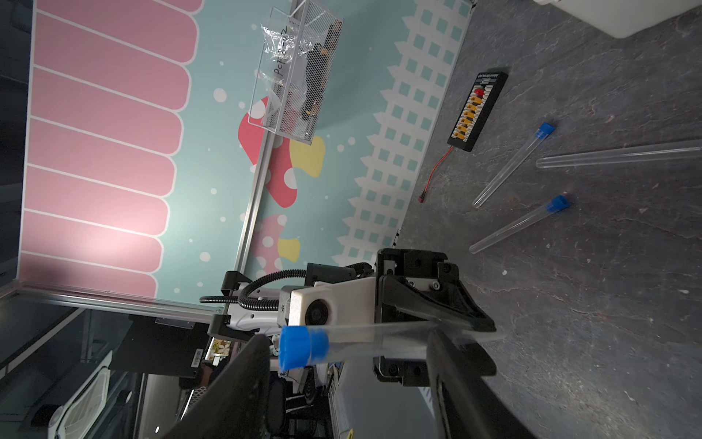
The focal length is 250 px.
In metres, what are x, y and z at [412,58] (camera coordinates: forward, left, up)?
(0.691, -0.190, 0.405)

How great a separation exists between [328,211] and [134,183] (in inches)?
19.81

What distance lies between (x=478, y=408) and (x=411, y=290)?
113 mm

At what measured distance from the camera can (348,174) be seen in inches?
28.64

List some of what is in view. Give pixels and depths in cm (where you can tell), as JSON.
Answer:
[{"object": "blue stopper", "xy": [302, 348]}, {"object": "open tube", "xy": [618, 156], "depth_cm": 27.8}]

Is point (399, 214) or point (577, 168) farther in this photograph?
point (399, 214)

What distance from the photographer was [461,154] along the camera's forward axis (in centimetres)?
54.0

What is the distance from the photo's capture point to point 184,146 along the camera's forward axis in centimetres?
62.6

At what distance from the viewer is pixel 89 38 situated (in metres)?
0.541

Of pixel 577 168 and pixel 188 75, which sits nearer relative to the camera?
pixel 577 168

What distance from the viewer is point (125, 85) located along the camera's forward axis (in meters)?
0.573

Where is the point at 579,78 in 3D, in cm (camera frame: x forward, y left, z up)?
(34.0, -32.5, 17.4)

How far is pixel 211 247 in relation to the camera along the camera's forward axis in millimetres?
698

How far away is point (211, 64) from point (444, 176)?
2.022ft

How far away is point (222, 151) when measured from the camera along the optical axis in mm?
647

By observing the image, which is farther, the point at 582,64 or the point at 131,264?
the point at 131,264

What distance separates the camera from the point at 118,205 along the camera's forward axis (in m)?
0.626

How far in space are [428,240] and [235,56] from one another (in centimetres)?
63.0
